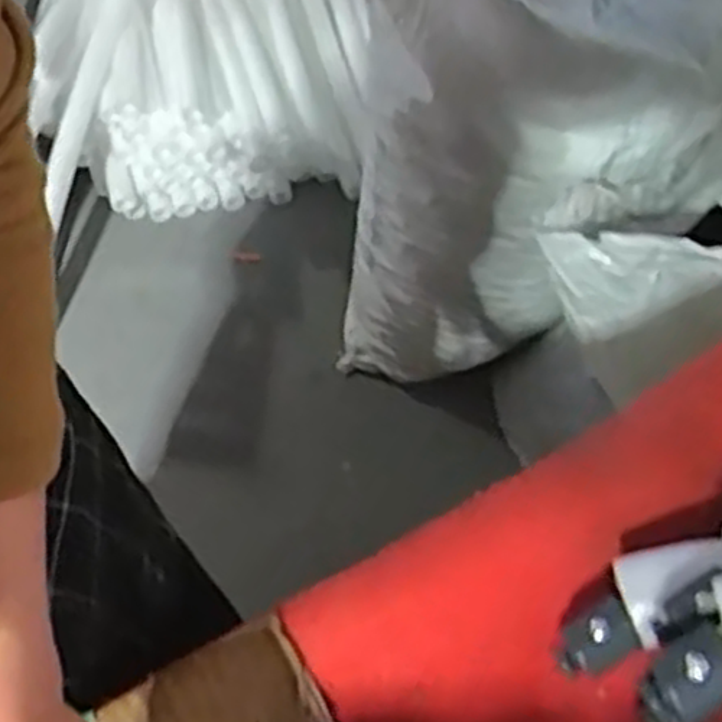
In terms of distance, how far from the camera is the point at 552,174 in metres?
0.87

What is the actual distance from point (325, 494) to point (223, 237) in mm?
397

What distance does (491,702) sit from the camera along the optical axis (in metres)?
0.44

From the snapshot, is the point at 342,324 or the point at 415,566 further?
the point at 342,324

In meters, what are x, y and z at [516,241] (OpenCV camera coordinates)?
(0.151, -0.117, 0.971)

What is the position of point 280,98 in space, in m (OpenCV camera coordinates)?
(-0.111, -0.362, 1.345)

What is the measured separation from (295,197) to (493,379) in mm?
387

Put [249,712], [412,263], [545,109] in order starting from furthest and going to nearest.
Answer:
[412,263], [545,109], [249,712]

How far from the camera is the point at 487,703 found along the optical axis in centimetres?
43.6

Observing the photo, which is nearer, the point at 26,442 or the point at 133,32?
the point at 26,442

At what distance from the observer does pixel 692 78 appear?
2.543 ft

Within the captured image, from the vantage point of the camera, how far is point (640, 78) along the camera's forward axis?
766 millimetres

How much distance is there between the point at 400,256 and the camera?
1.09 metres

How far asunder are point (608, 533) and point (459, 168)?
0.49 metres

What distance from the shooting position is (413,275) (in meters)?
1.09

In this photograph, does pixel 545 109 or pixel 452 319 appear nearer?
pixel 545 109

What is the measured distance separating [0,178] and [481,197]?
26.51 inches

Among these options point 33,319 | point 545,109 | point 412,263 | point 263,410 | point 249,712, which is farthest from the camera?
point 263,410

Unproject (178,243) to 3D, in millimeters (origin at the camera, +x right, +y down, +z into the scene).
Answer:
(-261, -169, 1409)

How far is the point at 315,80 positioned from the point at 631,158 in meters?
0.66

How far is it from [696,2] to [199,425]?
81.4 centimetres

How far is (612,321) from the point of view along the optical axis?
0.85 m

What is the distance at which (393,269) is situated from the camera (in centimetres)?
112.0
